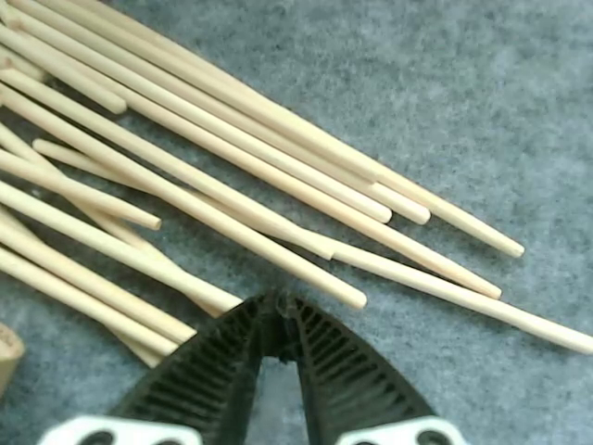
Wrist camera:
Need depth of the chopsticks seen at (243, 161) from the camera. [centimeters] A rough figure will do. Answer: 14 centimeters
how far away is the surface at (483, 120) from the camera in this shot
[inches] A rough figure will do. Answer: 6 inches
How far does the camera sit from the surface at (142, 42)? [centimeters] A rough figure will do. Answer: 14 centimeters
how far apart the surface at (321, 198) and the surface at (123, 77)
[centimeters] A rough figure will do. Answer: 8 centimeters
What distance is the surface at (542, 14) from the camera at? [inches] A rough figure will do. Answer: 6 inches
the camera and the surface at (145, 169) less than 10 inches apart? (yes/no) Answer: yes
